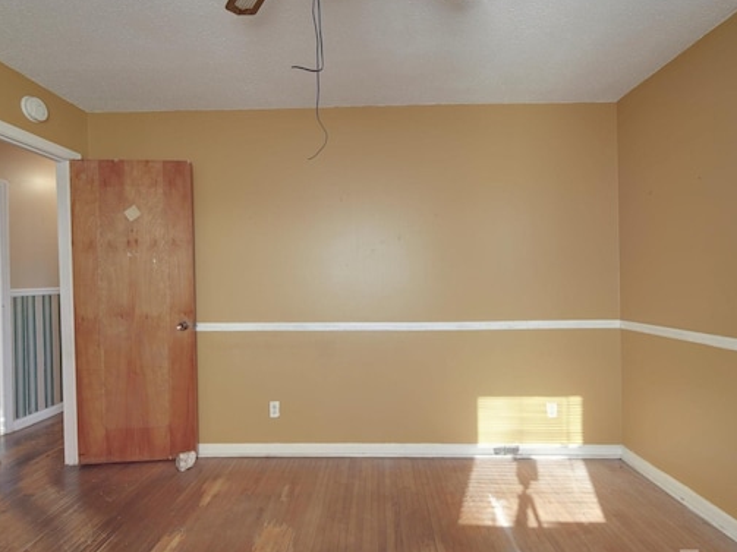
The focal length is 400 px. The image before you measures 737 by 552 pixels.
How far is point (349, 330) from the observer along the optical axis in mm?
2910

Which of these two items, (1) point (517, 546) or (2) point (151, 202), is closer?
(1) point (517, 546)

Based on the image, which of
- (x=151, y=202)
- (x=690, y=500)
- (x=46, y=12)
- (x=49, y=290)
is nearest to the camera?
(x=46, y=12)

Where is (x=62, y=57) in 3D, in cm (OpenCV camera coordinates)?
(-172, -122, 223)

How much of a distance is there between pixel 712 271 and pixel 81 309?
3879 millimetres

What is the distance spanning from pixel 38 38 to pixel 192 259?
1.43 meters

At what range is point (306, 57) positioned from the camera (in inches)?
89.2

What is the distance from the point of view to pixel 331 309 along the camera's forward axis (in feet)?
9.59

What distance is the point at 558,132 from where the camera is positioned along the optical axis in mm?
2900

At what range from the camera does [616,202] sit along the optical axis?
2.90m

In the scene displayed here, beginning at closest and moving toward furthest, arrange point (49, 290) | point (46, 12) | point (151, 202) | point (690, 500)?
1. point (46, 12)
2. point (690, 500)
3. point (151, 202)
4. point (49, 290)

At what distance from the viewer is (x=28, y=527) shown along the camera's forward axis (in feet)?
6.68

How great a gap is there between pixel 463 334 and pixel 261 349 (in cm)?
149

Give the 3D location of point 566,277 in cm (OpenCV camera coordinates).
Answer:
(142, 1, 289)

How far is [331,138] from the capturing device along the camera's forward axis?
293 centimetres

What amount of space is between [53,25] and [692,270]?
11.7ft

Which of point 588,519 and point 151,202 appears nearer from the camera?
point 588,519

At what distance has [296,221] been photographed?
9.63 ft

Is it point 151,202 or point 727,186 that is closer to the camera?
point 727,186

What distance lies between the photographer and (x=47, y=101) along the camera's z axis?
259 centimetres

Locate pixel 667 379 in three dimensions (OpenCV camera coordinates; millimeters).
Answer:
(1808, 633, 2429)

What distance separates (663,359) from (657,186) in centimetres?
107

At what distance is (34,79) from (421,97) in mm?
2468
